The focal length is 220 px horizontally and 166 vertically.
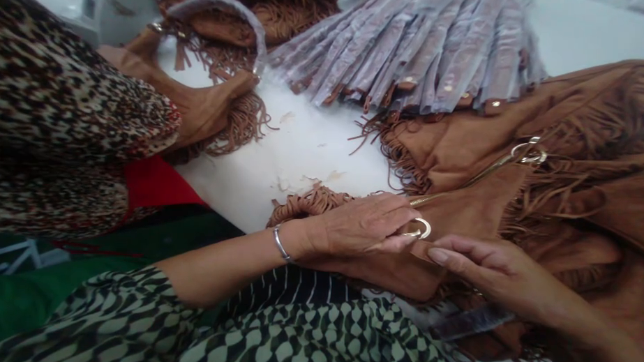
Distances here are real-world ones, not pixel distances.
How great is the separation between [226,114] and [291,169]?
19.9cm

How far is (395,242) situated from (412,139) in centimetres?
24.1

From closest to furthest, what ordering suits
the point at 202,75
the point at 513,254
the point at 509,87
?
the point at 513,254, the point at 509,87, the point at 202,75

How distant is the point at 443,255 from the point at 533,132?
0.271 metres

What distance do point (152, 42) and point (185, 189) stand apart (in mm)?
421

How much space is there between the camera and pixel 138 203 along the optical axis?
0.348 meters

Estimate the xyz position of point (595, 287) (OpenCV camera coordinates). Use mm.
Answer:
(349, 182, 280)

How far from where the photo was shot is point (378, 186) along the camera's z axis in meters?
0.417

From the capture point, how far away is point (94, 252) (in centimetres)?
121.6

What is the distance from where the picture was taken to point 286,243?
0.786 ft

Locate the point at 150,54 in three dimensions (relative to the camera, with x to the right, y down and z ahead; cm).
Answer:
(-36.8, -35.9, 48.4)

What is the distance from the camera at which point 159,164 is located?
387 millimetres

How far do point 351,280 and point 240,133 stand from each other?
430 mm

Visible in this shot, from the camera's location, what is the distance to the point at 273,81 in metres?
0.476

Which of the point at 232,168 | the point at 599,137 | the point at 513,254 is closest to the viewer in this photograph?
the point at 513,254

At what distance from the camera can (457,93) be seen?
33.4cm

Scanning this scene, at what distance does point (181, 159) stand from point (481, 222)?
545 millimetres

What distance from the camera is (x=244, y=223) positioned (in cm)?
42.7

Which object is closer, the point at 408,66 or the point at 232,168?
the point at 408,66

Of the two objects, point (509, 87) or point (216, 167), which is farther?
point (216, 167)

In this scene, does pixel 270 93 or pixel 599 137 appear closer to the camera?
pixel 599 137

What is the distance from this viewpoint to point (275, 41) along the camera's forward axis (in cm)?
46.4

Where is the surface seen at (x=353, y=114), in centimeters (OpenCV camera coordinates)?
(6.1, -17.3, 45.0)
